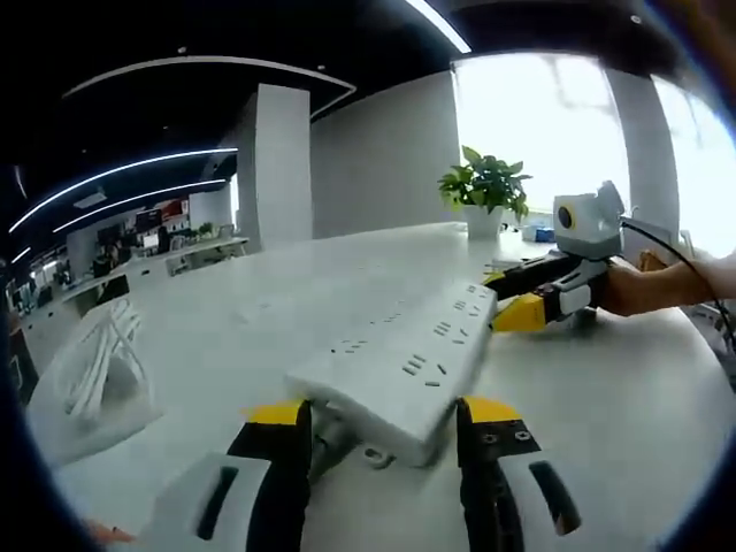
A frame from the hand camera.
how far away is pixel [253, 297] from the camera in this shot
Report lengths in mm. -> About 334 mm
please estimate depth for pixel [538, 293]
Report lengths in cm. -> About 16.9 cm
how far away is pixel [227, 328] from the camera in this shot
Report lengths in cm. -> About 23.4 cm
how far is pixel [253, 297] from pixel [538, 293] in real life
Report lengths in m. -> About 0.361 m
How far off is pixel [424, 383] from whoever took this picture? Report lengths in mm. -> About 108 mm
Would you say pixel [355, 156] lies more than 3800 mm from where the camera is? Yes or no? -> No
